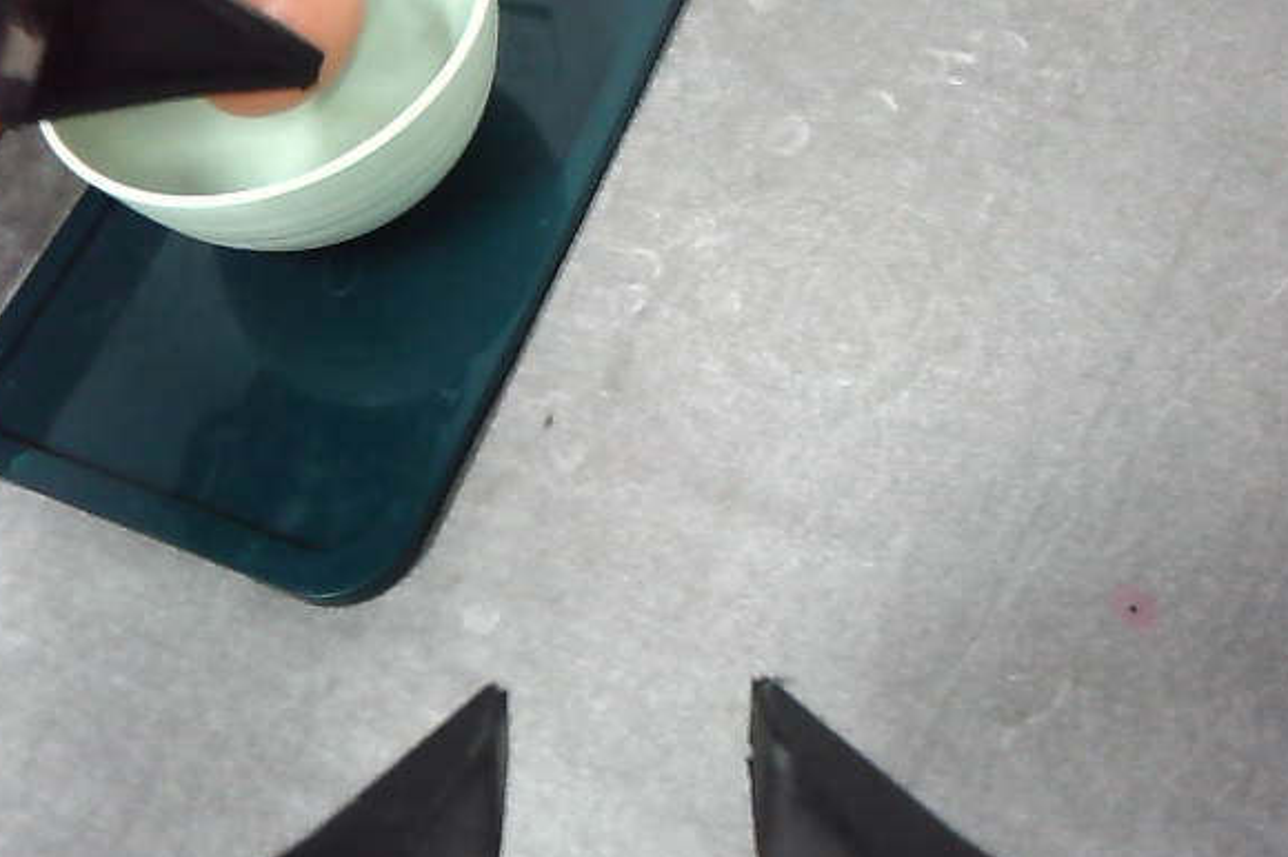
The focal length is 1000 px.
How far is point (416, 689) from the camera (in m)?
0.263
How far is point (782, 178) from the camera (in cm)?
30.5
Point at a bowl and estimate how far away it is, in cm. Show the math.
Pixel: (312, 176)
Edge pixels: (143, 214), (497, 10)
Size in the image = sqrt((497 - 143)**2 + (214 - 10)**2) = 409 px
Real size ~ 10.7 cm
Distance from the camera = focal length * real size / size in the image = 1000 * 10.7 / 409 = 26.2 cm
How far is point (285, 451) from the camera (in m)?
0.290
